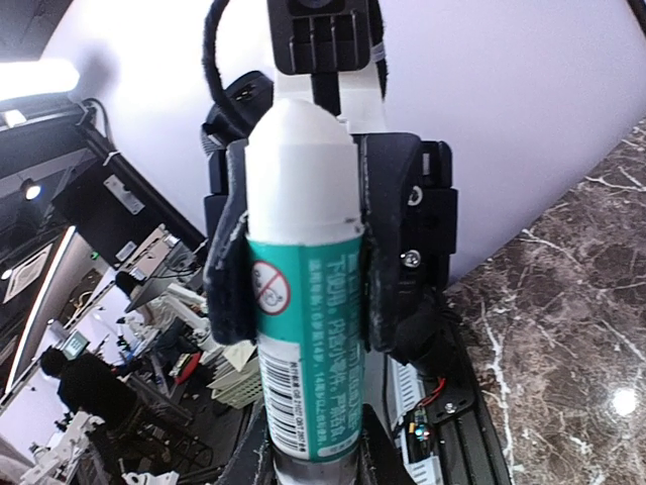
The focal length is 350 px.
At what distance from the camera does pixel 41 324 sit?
3.62m

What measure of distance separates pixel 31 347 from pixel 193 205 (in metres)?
4.62

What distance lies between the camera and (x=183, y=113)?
21.66 inches

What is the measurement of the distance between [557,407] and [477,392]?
11.9 centimetres

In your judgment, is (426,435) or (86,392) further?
(86,392)

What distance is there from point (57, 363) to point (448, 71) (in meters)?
2.85

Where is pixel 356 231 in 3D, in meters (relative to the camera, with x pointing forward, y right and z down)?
(0.061, 0.008, -0.002)

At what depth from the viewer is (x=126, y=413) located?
2.14 metres

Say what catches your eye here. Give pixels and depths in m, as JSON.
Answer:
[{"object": "stick", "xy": [303, 303], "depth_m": 0.058}]

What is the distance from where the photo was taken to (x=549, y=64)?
1.506 ft

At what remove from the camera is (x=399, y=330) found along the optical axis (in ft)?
1.34

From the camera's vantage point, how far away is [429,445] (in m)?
0.38

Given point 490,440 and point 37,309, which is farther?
point 37,309

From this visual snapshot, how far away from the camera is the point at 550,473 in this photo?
0.24 metres

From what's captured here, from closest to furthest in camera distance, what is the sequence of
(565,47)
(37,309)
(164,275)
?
1. (565,47)
2. (164,275)
3. (37,309)

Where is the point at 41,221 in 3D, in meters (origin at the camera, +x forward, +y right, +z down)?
(3.711, -3.710, -0.290)

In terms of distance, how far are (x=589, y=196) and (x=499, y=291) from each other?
0.23 meters

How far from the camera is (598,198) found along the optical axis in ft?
1.42
